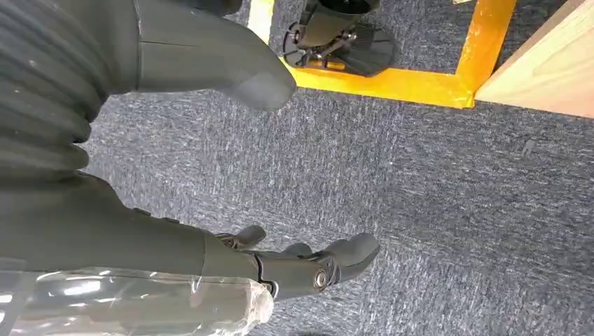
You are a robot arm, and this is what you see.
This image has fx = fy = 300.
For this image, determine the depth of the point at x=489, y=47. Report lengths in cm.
51.8 cm.
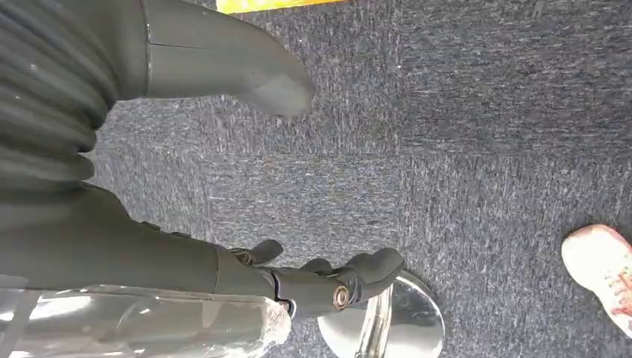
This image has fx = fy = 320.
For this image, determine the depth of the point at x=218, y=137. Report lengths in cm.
76.5 cm.
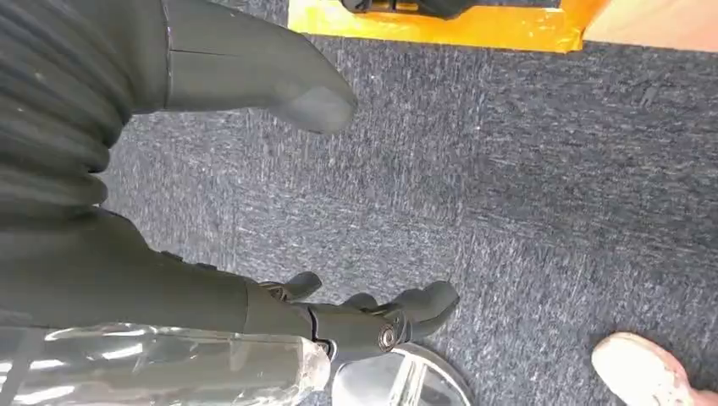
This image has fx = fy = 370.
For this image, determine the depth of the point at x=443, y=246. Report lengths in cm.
66.0 cm.
